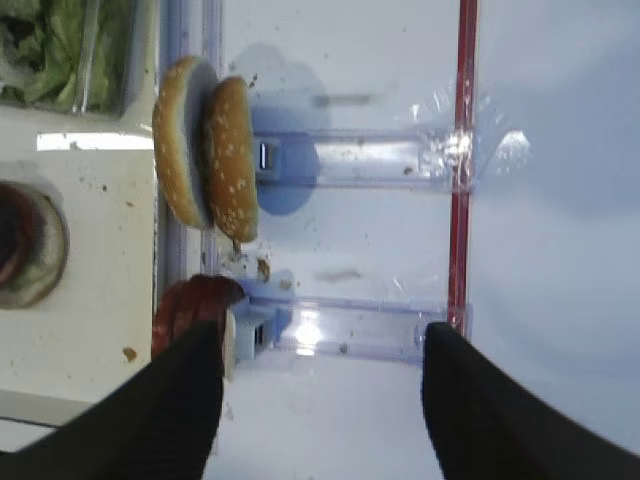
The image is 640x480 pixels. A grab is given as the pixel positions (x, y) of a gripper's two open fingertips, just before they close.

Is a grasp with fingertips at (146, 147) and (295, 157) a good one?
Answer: Yes

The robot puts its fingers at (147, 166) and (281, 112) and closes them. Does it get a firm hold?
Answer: Yes

